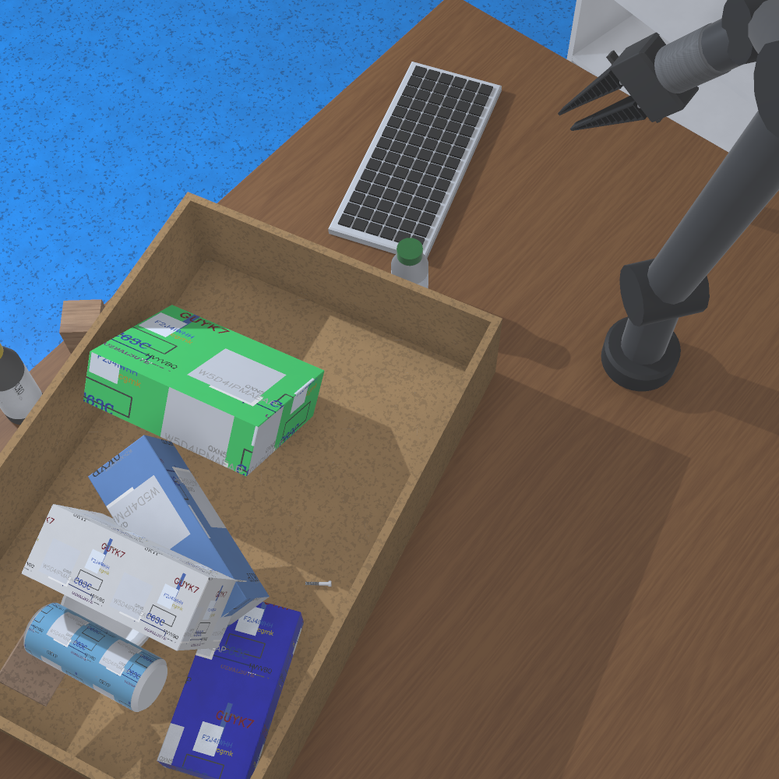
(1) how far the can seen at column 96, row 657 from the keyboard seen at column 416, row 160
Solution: 75 cm
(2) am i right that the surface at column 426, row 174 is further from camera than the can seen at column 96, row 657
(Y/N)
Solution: Y
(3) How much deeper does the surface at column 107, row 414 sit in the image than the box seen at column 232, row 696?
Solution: 19 cm
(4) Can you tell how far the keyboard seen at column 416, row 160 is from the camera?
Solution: 145 cm
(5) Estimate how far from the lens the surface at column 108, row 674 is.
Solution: 103 cm
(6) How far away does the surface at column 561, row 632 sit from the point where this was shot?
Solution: 117 cm
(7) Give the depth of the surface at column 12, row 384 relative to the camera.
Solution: 122 cm
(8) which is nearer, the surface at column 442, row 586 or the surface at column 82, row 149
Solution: The surface at column 442, row 586
